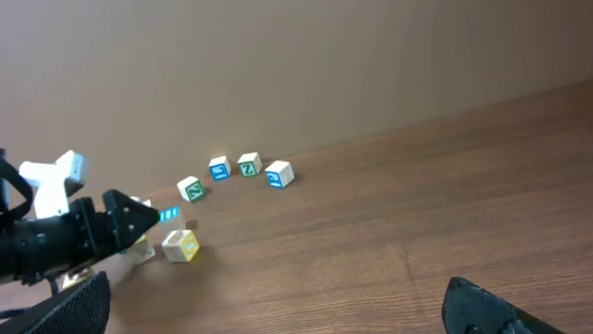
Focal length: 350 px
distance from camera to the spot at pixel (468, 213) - 37.9 cm.
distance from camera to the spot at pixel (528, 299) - 27.6 cm.
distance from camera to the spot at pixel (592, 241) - 30.9 cm.
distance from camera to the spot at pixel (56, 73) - 56.4 cm.
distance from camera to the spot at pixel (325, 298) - 32.7 cm.
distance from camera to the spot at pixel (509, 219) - 35.6 cm.
